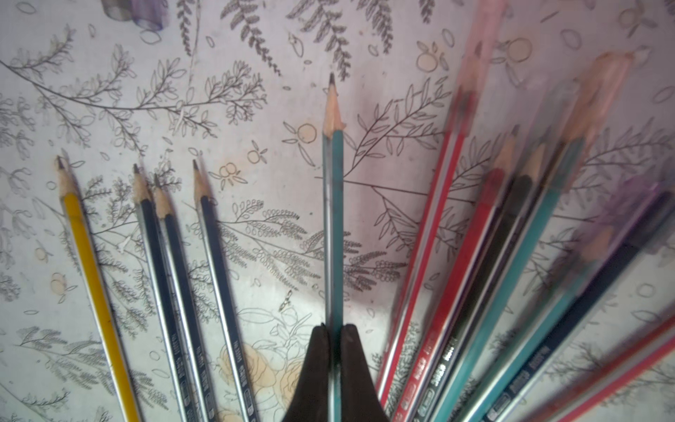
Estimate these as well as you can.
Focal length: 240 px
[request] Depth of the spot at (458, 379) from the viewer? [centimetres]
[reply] 11.0 centimetres.
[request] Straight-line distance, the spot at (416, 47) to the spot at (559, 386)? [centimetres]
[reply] 15.8 centimetres.
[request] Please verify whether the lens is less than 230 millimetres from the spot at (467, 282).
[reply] Yes.
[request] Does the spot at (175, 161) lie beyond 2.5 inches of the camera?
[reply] Yes.
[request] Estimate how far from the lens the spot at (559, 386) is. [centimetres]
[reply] 11.2 centimetres.
